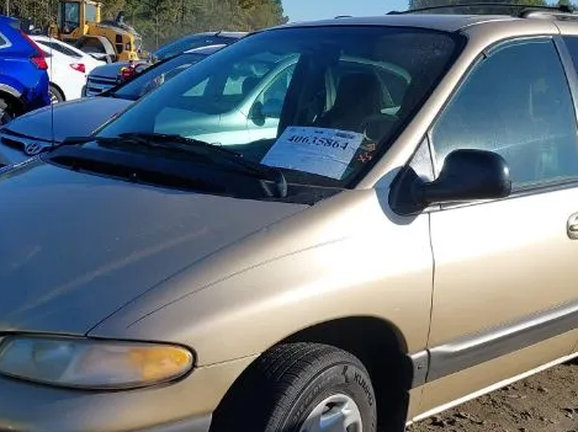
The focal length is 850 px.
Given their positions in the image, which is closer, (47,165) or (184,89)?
(47,165)

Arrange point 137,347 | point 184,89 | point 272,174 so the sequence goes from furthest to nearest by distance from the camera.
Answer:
point 184,89 > point 272,174 > point 137,347

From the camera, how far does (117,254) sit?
8.11 ft

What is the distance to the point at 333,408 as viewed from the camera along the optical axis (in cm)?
264

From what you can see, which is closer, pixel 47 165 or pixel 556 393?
pixel 47 165

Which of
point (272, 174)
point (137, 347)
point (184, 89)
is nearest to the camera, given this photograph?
point (137, 347)

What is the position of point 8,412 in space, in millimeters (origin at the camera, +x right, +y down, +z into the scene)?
(-709, 499, 2154)

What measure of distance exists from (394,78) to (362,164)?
0.50m

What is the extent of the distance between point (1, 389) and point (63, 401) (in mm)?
171

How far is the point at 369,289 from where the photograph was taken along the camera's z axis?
2.65m

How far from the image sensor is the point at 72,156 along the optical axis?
3.34 metres

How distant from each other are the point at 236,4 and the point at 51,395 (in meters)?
72.5

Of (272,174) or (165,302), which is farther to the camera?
(272,174)

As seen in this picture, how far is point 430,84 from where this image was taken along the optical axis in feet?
10.2

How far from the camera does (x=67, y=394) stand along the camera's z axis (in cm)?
217

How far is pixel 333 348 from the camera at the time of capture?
2635 millimetres

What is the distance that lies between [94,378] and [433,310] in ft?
4.00

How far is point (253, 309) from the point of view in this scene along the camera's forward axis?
7.82ft

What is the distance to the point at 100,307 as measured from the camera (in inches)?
89.1

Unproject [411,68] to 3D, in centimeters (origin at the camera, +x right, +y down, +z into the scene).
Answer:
(46, -56, 324)

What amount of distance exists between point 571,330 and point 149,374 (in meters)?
2.10

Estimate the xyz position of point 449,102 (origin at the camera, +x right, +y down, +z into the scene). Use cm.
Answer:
(59, -41, 310)

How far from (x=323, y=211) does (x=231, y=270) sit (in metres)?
0.42
